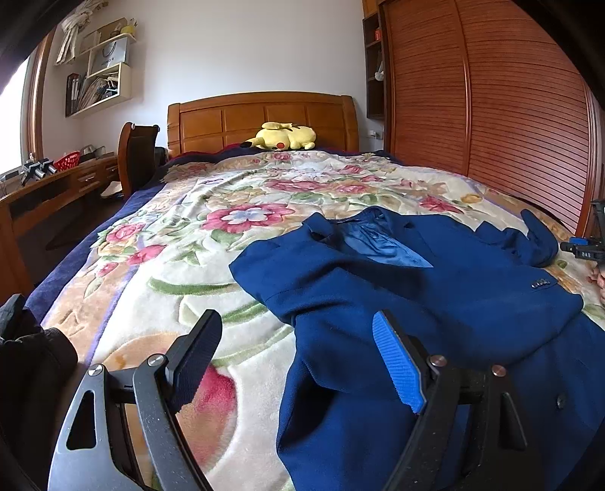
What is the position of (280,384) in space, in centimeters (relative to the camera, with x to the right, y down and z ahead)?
(-1.2, 10.1, 15.9)

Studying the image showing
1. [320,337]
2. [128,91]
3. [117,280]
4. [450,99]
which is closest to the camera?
[320,337]

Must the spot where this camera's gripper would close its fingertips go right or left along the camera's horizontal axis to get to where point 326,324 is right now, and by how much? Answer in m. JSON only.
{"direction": "right", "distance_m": 0.023}

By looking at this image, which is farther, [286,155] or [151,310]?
[286,155]

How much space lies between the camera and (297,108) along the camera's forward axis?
1.443 meters

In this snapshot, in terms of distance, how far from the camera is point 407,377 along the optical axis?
0.227ft

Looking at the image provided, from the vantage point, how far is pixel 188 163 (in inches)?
46.55

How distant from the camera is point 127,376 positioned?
60mm

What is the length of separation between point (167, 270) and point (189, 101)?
1.553m

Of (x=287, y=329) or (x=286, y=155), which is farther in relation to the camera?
(x=286, y=155)

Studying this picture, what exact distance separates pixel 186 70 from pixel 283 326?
1852mm

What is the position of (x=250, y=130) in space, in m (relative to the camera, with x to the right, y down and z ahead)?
(-0.312, -0.844, 1.418)

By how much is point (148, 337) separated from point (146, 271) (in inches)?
5.72

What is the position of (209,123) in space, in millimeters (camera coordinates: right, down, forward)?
(-590, -889, 1338)

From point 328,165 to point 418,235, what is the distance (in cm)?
90.3

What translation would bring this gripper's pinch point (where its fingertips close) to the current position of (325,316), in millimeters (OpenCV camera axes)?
(22, 13, 42)

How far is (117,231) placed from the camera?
0.451m

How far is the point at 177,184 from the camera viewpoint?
890mm

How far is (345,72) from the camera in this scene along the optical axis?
1.430 metres

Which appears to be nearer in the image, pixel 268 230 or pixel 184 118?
pixel 268 230

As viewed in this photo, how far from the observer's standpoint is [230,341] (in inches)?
7.79

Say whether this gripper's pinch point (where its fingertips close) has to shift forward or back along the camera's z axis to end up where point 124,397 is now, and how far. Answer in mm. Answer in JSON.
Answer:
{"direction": "back", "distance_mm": 76}

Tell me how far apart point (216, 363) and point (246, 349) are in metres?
0.030

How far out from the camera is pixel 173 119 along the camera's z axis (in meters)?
1.266

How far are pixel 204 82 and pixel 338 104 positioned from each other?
1012 millimetres

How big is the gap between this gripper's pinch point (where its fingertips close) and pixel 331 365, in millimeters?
47

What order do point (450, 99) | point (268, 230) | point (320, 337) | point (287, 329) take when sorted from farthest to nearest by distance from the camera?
point (450, 99) → point (268, 230) → point (287, 329) → point (320, 337)
